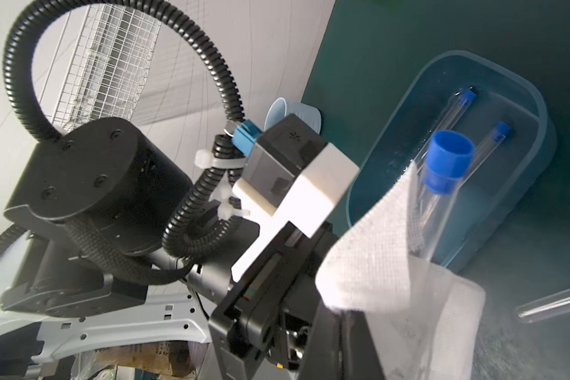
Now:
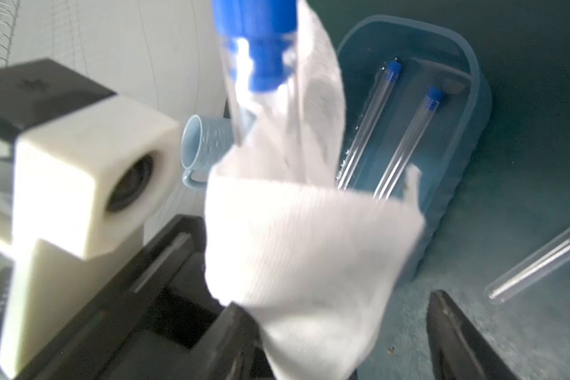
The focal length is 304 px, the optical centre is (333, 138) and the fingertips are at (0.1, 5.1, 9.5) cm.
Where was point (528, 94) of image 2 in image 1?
out of view
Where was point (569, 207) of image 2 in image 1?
out of view
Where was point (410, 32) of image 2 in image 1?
[487, 70]
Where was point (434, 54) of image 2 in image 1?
[508, 92]
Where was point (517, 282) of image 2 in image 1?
[546, 309]
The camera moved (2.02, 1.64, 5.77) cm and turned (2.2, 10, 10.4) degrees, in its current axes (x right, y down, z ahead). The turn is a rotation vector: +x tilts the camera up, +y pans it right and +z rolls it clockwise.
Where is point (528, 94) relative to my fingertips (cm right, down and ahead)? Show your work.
Same point in image 1: out of view, so can't triangulate
Estimated depth ≈ 24.9 cm
Right of the camera ≈ 15.9 cm
Down from the camera ≈ -3.4 cm
Offset = (right, down, depth) − fingertips = (15.9, -3.4, 24.9) − (0.1, 5.1, 9.5) = (15.8, -8.5, 15.4) cm
Is that point where the fingertips would close? no
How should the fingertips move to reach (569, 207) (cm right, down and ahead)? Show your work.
Same point in image 1: out of view, so can't triangulate
Estimated depth ≈ 21.9 cm
Right of the camera ≈ 17.0 cm
Down from the camera ≈ 4.6 cm
Offset = (right, down, depth) − fingertips = (17.0, 4.6, 21.9) − (0.1, 5.1, 9.5) = (16.9, -0.5, 12.4) cm
Is that point where the fingertips would close? no
